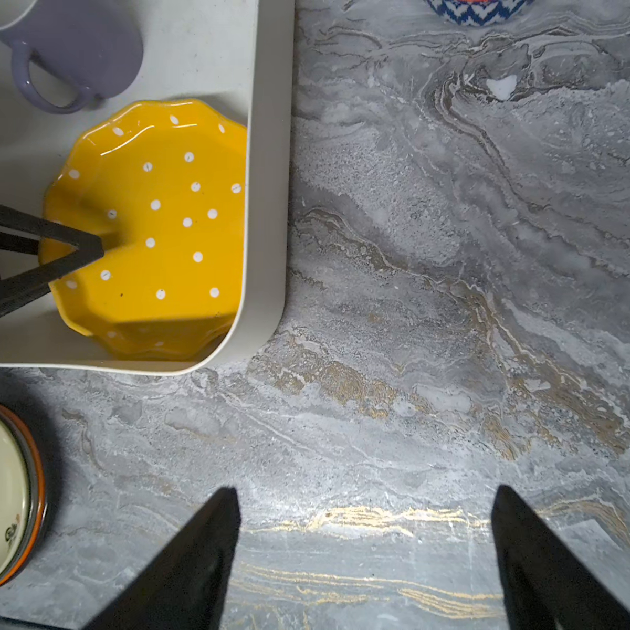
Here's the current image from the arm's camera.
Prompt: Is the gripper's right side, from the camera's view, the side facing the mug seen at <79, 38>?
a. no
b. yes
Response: a

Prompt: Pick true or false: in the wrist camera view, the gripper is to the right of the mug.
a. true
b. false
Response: a

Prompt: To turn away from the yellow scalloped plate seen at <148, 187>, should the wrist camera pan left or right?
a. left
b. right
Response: b

